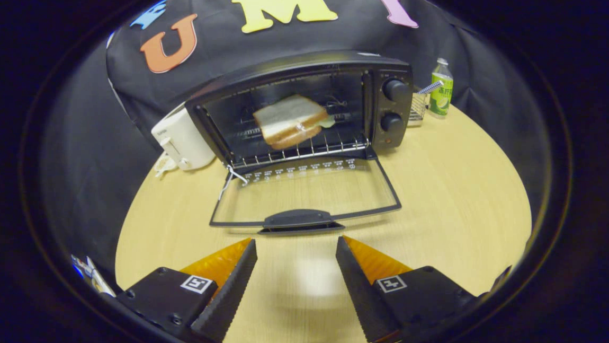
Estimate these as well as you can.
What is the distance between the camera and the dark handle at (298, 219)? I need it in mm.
200 millimeters
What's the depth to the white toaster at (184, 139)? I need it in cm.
29.1 centimeters
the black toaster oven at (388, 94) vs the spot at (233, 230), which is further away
the spot at (233, 230)
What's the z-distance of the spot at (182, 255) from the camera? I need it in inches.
7.9 inches
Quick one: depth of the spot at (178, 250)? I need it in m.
0.209 meters
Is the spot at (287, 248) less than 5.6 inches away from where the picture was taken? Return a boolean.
false
